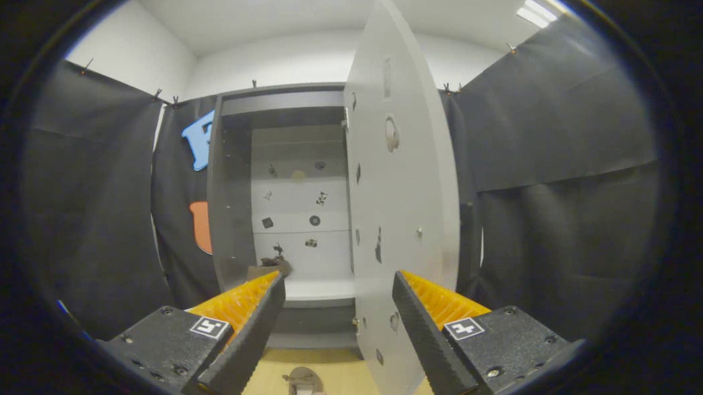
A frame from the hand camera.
Q: quick q: point (x=454, y=149) under 240 centimeters from the cam? (Y/N)
A: Y
Q: quick q: point (x=290, y=350) under 100 centimeters from the cam? (Y/N)
A: Y
Q: quick q: point (x=460, y=92) under 200 centimeters from the cam? (Y/N)
A: Y
Q: quick q: point (x=487, y=138) under 50 centimeters from the cam? (Y/N)
A: N
